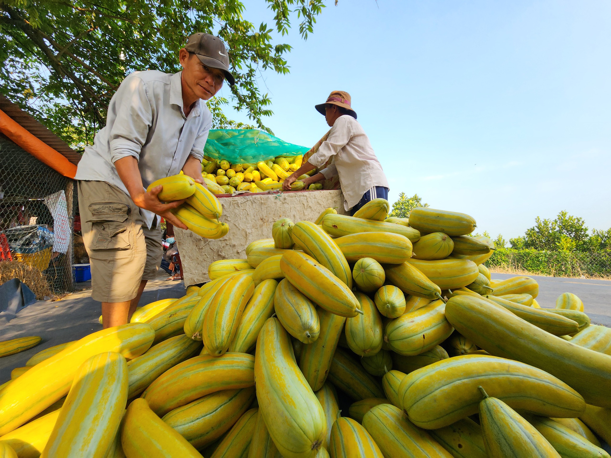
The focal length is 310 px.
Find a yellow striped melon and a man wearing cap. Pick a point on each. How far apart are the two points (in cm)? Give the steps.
Yellow striped melon: pixel (490, 373), depth ≈ 58.2 cm
Man wearing cap: pixel (139, 160), depth ≈ 134.7 cm
Difference in the image plane ≈ 120.2 cm
Depth difference = 134.7 − 58.2 = 76.5 cm
Distance = √(difference in the image plane² + depth difference²) = √(120.2² + 76.5²) = 142.5 cm
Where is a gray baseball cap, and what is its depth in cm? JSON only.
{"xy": [211, 52], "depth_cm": 128.6}
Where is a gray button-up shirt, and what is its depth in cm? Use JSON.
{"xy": [146, 131], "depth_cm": 126.3}
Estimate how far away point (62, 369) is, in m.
0.674
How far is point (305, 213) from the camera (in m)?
1.868
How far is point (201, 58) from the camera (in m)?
1.275
